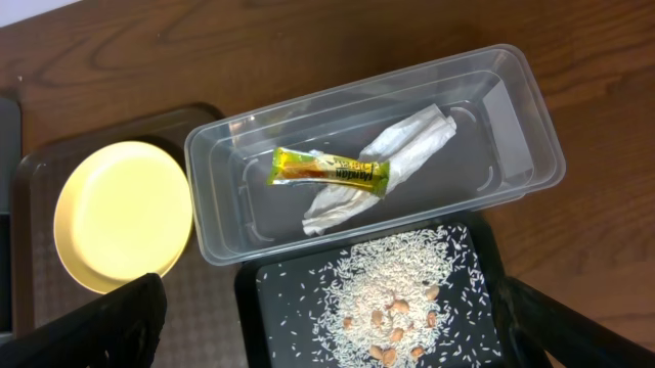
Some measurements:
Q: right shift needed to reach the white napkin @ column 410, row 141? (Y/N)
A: Y
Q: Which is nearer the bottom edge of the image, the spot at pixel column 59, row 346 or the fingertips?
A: the spot at pixel column 59, row 346
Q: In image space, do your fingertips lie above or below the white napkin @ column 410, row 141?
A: below
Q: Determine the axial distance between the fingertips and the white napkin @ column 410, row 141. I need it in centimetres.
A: roughly 27.9 centimetres
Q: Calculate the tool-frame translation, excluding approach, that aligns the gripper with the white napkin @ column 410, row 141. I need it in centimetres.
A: 9.3 centimetres right, 3.9 centimetres down
